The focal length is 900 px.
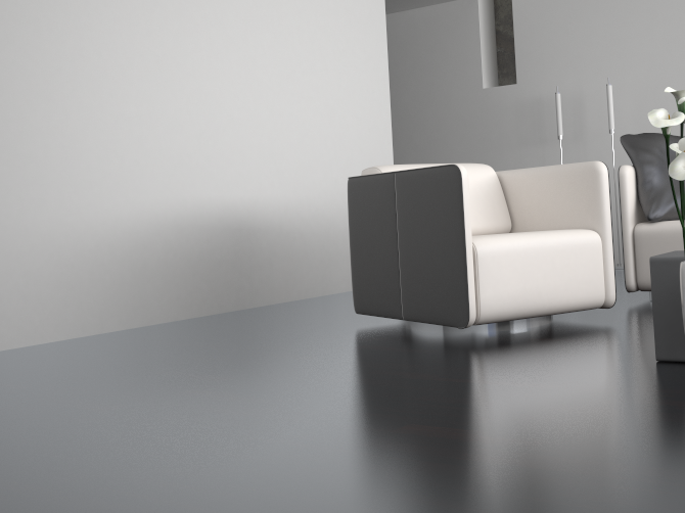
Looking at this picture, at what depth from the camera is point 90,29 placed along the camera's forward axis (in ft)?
13.9

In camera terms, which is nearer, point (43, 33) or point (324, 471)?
point (324, 471)

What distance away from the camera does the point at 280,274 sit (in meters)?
5.31

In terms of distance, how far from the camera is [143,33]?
4498mm

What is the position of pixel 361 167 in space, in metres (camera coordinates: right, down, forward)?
(0.13, -0.60, 5.96)

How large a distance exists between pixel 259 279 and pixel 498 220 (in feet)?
5.36

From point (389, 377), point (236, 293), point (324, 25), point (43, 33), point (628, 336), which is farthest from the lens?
point (324, 25)

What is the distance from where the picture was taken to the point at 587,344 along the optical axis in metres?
3.10

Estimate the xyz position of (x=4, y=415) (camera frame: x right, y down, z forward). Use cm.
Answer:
(-91, 42, 253)

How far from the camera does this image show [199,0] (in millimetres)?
4802

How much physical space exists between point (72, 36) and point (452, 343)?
229 centimetres

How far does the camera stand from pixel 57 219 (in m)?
4.11

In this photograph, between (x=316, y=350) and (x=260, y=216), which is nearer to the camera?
(x=316, y=350)

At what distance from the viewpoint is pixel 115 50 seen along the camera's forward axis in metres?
4.36

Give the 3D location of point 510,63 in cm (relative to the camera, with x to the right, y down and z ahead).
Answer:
(143, -164, 749)

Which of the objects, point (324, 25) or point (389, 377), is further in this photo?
point (324, 25)

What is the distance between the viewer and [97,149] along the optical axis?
4.28 metres

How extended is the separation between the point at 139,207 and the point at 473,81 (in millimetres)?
3798

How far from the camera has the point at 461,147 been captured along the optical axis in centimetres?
752

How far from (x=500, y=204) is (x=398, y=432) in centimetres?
224

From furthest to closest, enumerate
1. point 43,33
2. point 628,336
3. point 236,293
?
point 236,293
point 43,33
point 628,336

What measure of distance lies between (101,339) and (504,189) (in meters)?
1.94

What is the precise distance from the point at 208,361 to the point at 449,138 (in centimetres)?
474
